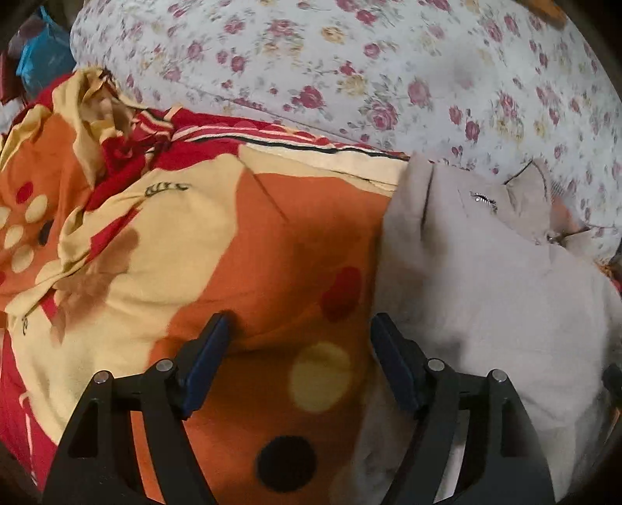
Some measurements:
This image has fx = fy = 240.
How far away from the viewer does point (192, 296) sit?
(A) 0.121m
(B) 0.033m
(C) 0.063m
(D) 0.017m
A

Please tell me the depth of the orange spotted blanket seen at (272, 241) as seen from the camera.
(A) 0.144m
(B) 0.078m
A

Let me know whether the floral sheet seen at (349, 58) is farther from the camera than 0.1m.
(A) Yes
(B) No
A

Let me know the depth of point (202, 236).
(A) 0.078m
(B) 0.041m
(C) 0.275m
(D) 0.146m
D

